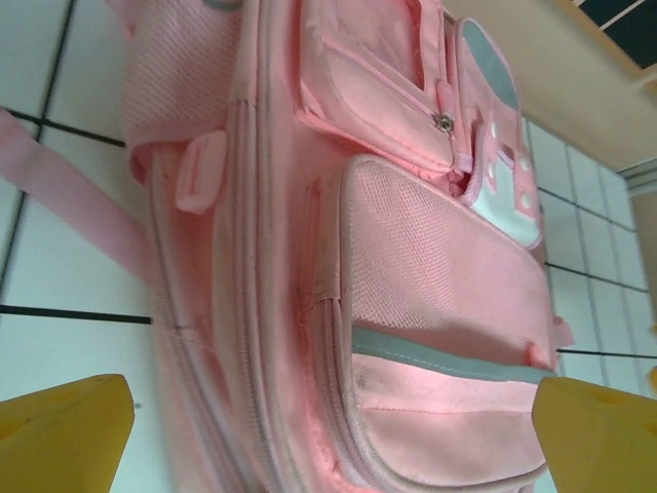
[request] How much distance separates the camera from the spot at [322, 165]?
[reply] Around 183 mm
[request] Figure out whether the spot at [373, 232] or the spot at [94, 97] is nearer the camera.
[reply] The spot at [373, 232]
[request] Please tell me the depth of the spot at [100, 345] as seen from the camera.
[reply] Around 208 mm
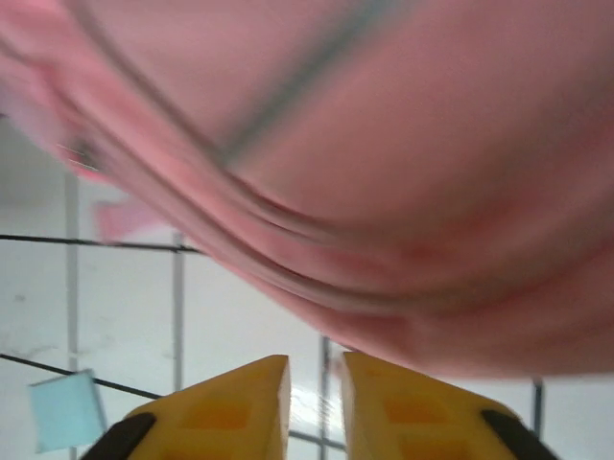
[request] How much distance separates the camera from the spot at [452, 152]?
[reply] Around 143 mm
[request] Figure out whether the spot at [350, 264] or the spot at [224, 428] is nearer the camera.
[reply] The spot at [224, 428]
[request] Please tell me the depth of the spot at [462, 323] as seen from the camera.
[reply] Around 153 mm
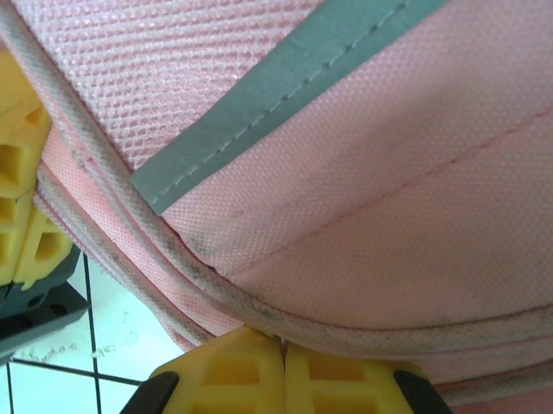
[request] How much distance separates the camera from the spot at [232, 339]?
[reply] Around 76 mm
[request] Figure out whether the spot at [46, 247] or the spot at [274, 191] is nearer the camera.
[reply] The spot at [274, 191]
[request] Please tell me the depth of the spot at [15, 386] as seen from the camera.
[reply] Around 273 mm
